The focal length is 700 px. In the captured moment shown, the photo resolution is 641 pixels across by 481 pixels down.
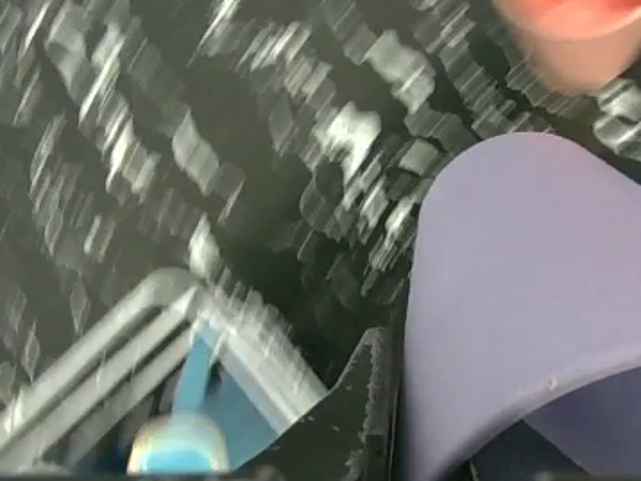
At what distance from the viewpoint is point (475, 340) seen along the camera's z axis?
8.5cm

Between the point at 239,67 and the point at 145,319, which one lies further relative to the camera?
the point at 239,67

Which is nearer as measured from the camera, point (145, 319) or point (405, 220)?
point (145, 319)

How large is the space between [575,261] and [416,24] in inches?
15.36

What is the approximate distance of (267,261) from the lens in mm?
468

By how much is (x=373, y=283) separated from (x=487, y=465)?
36.4 cm

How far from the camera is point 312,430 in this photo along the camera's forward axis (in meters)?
0.094

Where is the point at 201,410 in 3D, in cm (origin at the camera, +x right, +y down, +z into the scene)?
(-5.8, 8.5, 35.9)

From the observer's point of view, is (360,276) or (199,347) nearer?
(199,347)

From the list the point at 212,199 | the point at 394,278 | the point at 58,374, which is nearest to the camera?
the point at 58,374

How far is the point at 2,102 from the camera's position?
21.77 inches

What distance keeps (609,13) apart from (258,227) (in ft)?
0.842

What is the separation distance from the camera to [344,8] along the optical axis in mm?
467

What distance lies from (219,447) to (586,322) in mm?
291

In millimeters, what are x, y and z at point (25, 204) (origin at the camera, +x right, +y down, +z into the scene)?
(-208, -25, 537)

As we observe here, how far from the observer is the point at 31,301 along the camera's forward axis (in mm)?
527

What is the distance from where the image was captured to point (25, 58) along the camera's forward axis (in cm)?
55.0

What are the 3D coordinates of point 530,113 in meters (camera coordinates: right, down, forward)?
(0.128, -0.078, 0.418)

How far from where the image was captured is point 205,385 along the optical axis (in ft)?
1.218

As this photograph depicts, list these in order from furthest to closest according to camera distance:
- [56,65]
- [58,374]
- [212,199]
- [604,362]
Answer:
[56,65]
[212,199]
[58,374]
[604,362]

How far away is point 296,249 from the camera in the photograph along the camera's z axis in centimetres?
46.2

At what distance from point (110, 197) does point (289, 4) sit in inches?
7.14

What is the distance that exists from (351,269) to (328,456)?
1.195ft
